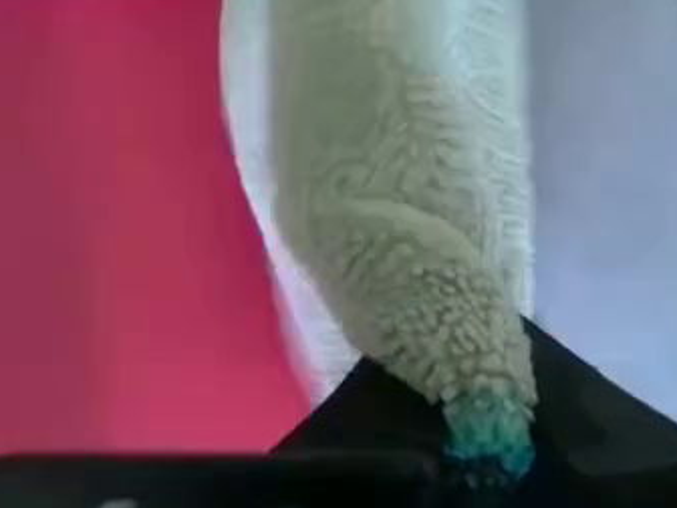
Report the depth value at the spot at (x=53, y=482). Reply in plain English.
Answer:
It's about 3.6 cm away.
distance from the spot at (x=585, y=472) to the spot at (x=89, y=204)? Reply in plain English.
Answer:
Around 25.1 cm, point to point.
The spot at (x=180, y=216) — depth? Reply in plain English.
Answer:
The camera is 28.1 cm from the spot at (x=180, y=216).
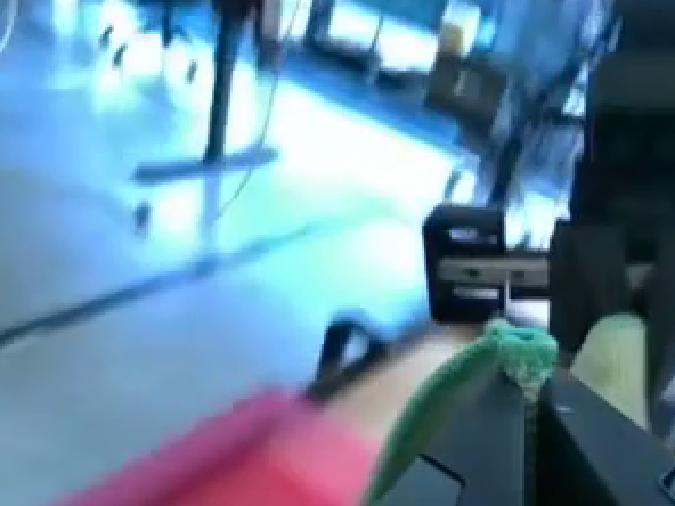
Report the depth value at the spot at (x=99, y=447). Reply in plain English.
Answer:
It's about 184.7 cm away.
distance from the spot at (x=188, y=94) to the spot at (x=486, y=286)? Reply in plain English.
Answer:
Around 404.7 cm, point to point.
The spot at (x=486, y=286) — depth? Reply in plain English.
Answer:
The camera is 32.9 cm from the spot at (x=486, y=286).
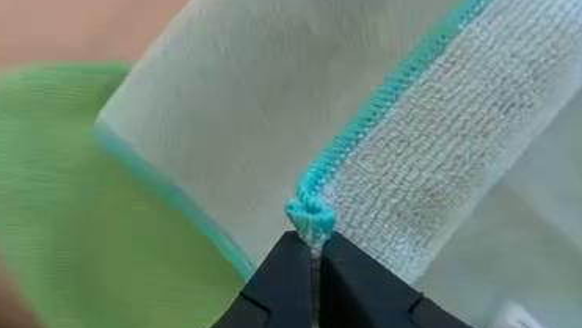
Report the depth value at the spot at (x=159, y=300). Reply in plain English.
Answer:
It's about 18.8 cm away.
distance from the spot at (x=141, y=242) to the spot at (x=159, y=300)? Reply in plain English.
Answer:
Around 2.3 cm, point to point.
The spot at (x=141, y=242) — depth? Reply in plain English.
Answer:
The camera is 18.9 cm from the spot at (x=141, y=242).
